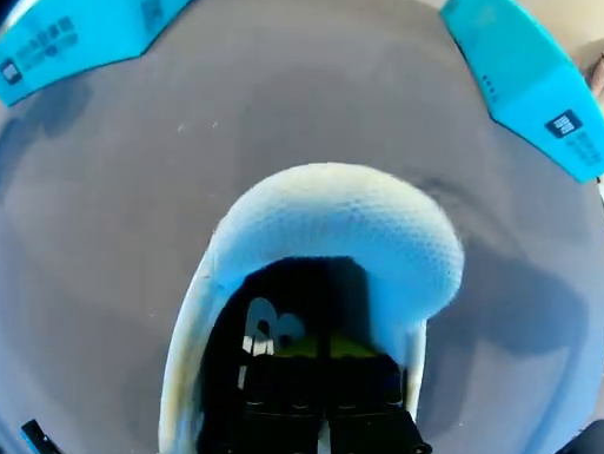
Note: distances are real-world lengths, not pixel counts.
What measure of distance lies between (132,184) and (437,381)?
0.870 feet

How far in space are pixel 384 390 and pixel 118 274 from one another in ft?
0.536

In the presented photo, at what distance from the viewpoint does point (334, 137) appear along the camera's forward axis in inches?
6.82

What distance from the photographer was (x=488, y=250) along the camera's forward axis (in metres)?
0.173

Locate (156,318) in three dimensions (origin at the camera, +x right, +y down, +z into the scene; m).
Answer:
(-0.092, 0.055, 0.127)

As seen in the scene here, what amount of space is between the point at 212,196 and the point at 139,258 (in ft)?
0.208

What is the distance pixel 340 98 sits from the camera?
184 mm

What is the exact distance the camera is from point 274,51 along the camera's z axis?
0.622ft

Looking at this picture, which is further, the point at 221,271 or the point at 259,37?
the point at 259,37

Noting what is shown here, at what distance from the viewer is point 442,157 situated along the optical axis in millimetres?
187

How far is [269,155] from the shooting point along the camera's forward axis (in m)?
0.162

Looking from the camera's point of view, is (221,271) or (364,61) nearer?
(221,271)

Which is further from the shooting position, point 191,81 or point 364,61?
point 364,61

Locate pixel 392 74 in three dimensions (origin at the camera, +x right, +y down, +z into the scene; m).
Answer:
(0.087, -0.156, 0.205)

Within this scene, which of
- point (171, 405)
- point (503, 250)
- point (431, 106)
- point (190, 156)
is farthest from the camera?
point (431, 106)

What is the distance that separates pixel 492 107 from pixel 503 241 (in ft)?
0.580

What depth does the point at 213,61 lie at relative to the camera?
178 millimetres

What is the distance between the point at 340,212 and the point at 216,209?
0.109 m

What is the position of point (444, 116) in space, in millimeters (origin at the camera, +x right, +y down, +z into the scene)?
(140, -115, 202)

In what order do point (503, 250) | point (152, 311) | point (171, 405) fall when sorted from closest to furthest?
point (171, 405) < point (152, 311) < point (503, 250)

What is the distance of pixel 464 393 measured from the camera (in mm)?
139

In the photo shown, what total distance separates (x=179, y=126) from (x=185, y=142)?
17 millimetres

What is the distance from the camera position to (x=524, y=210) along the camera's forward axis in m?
0.195
